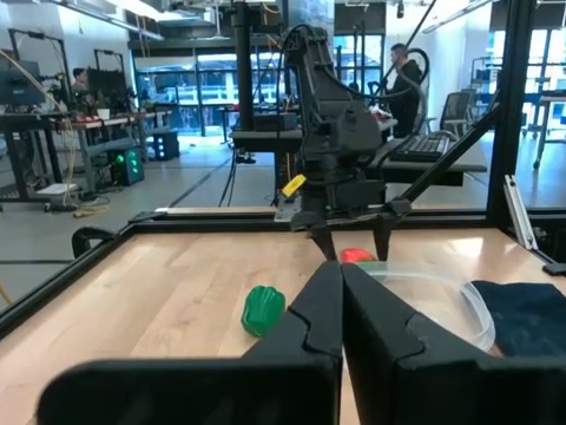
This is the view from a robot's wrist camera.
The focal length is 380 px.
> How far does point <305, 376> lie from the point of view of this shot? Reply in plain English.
In camera coordinates, point <305, 376> has a depth of 0.1 ft.
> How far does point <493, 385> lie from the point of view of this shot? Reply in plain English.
In camera coordinates, point <493, 385> has a depth of 0.1 ft.
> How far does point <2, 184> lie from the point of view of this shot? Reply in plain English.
In camera coordinates, point <2, 184> has a depth of 14.7 ft.
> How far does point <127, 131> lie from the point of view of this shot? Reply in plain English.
In camera coordinates, point <127, 131> has a depth of 15.6 ft.
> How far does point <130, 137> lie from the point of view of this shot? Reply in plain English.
In camera coordinates, point <130, 137> has a depth of 15.4 ft.
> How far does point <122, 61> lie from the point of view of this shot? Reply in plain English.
In camera coordinates, point <122, 61> has a depth of 15.8 ft.
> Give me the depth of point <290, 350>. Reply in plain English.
Point <290, 350> sits 0.2 ft from the camera.
